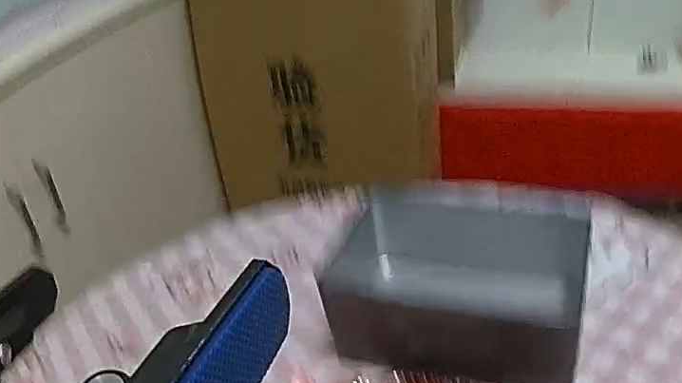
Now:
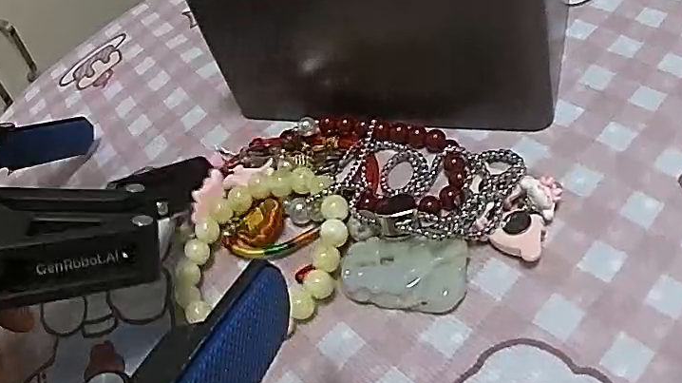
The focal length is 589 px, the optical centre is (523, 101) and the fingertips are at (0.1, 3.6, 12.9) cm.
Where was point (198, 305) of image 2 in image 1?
out of view
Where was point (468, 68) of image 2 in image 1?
[514, 351]
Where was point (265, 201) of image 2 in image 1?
out of view
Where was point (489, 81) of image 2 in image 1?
[528, 359]
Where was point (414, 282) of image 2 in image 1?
out of view
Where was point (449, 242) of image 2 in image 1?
out of view
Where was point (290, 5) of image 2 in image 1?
[394, 307]
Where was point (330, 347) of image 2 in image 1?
out of view
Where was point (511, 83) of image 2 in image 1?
[545, 363]
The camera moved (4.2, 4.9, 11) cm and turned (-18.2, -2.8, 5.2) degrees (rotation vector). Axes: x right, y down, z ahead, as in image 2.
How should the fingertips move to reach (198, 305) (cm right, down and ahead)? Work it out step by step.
Match in image 1: out of view, so can't triangulate
Estimated depth ≈ 17.2 cm
Right of the camera ≈ -11.2 cm
Down from the camera ≈ 7.0 cm
From the fingertips = (right, down, depth) − fingertips = (-11.2, 7.0, 17.2) − (0.1, 3.6, 12.9) = (-11.3, 3.4, 4.3) cm
Between the fingers? no
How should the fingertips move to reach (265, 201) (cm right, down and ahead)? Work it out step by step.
Match in image 1: out of view, so can't triangulate
Estimated depth ≈ 19.6 cm
Right of the camera ≈ -9.3 cm
Down from the camera ≈ 3.6 cm
From the fingertips = (right, down, depth) − fingertips = (-9.3, 3.6, 19.6) − (0.1, 3.6, 12.9) = (-9.4, 0.0, 6.7) cm
Between the fingers? no
